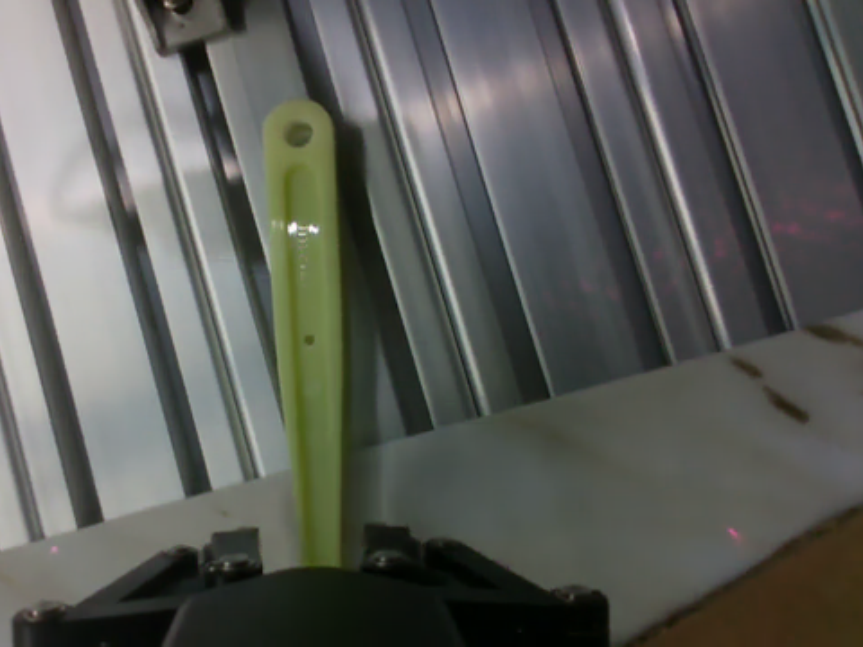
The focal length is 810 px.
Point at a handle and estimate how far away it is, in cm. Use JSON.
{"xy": [308, 324], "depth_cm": 27.2}
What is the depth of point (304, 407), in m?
0.27
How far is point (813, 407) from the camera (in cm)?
25.9
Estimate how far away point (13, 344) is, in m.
0.29
